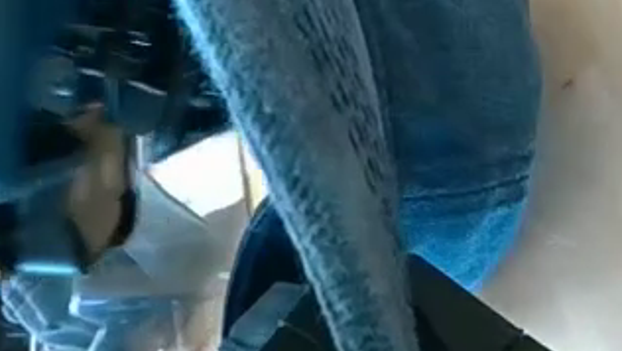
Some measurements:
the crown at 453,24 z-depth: 14 centimeters.
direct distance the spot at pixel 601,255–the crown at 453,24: 8 centimeters.
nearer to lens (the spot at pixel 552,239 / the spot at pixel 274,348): The spot at pixel 274,348.
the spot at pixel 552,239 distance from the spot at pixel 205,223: 30 centimeters.
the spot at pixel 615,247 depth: 18 centimeters.
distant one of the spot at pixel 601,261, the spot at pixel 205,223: The spot at pixel 205,223.
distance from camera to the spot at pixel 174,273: 45 centimeters.
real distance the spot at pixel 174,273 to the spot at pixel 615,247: 33 centimeters.
